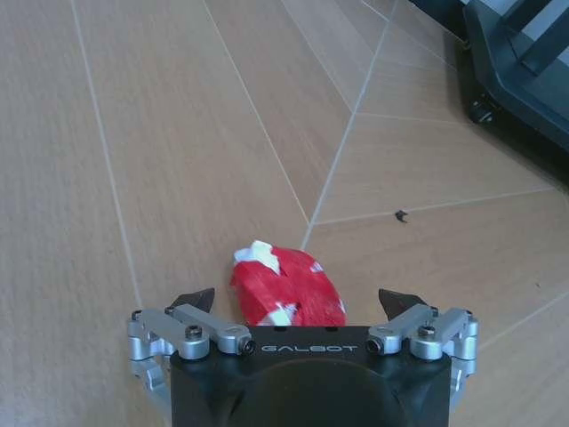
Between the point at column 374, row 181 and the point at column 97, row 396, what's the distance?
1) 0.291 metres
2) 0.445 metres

1

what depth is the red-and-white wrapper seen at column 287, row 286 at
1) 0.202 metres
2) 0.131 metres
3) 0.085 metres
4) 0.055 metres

1

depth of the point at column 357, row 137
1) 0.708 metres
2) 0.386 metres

2

